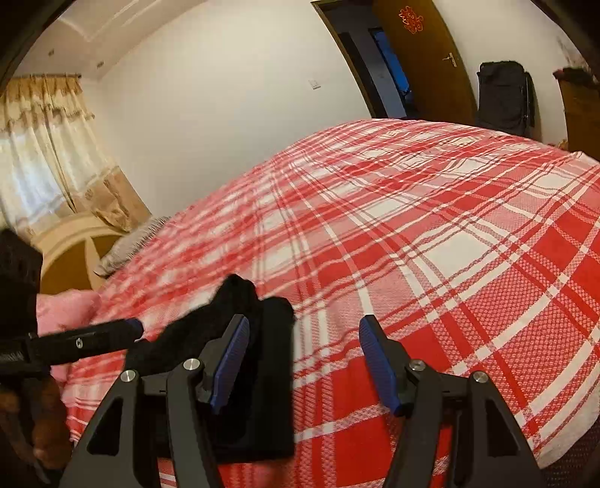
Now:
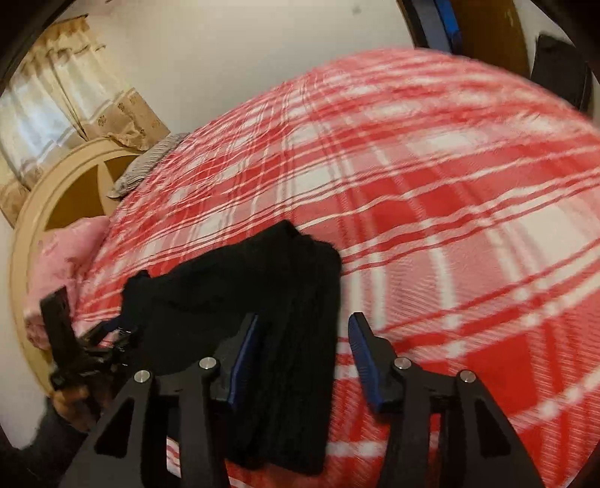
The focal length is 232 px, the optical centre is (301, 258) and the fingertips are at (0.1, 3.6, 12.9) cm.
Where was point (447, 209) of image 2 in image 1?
[373, 260]
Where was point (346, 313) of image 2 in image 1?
[301, 343]
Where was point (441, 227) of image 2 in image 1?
[367, 273]
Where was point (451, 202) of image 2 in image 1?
[376, 255]
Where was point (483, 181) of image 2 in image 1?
[404, 233]
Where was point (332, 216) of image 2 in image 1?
[291, 282]
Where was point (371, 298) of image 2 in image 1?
[318, 330]
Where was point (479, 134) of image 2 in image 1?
[411, 194]
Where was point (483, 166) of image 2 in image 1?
[406, 221]
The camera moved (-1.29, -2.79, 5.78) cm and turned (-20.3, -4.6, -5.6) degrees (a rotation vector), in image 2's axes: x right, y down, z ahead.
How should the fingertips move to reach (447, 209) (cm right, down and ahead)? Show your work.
Match in image 1: (373, 260)
Lens distortion: too large to triangulate
Depth by eye ≈ 12.9 cm
Right of the camera ≈ 9.7 cm
Down from the camera ≈ -3.2 cm
Offset = (right, down, depth) - fingertips = (9.7, -3.2, 12.9) - (0.1, 3.6, 12.9) = (9.6, -6.8, 0.0) cm
Between the fingers? no
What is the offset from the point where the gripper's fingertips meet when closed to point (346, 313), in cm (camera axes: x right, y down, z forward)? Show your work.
Match in image 1: (301, 343)
Lens distortion: small
Without the rotation = (301, 343) rotated by (20.3, 4.6, 5.6) degrees = (315, 258)
Shift in y = 258 - 313 = -55 px
Pixels from centre = 258 - 258 = 0 px
Depth = (focal length * move down - pixels from centre * move ahead) / shift = (232 * (-2.79) - 0 * 5.78) / (-55) = (-647.28 - 0) / (-55) = -647.28 / (-55) = 11.8 cm
Right of the camera = (x - centre x) * depth / focal length = (346 - 301) * 11.8 / 232 = 2.3 cm
Down from the camera = (y - centre y) * depth / focal length = (313 - 258) * 11.8 / 232 = 2.8 cm
Offset = (right, down, depth) - fingertips = (2.3, 2.8, 11.8) - (0.1, 3.6, 12.9) = (2.2, -0.8, -1.1) cm
Between the fingers? maybe
